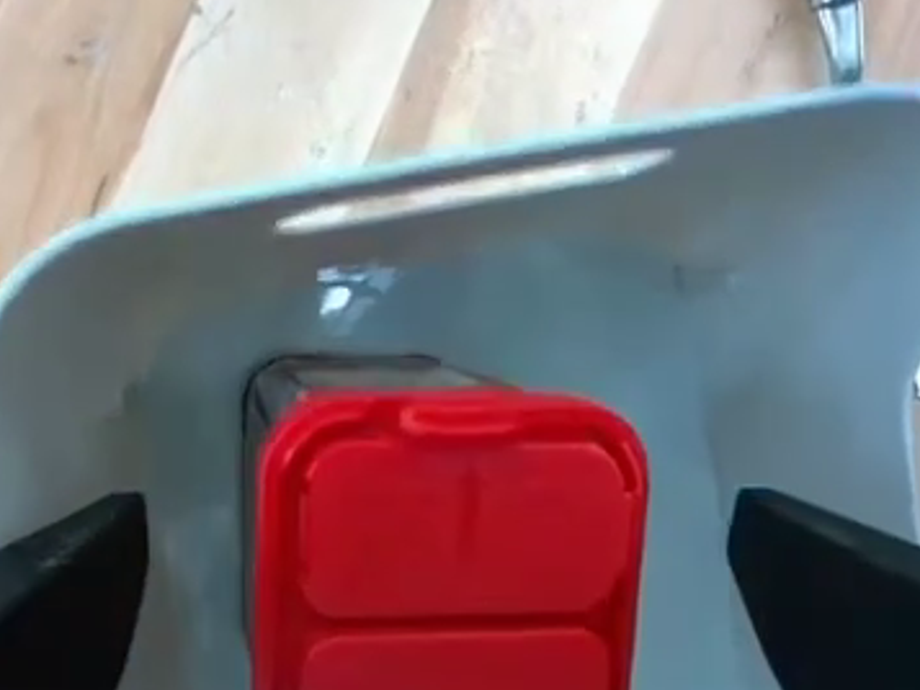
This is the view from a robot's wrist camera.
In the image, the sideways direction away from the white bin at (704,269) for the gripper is left.
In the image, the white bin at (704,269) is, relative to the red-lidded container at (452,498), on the right.
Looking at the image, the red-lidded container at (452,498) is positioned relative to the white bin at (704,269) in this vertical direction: down.
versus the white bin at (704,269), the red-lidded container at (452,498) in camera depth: closer
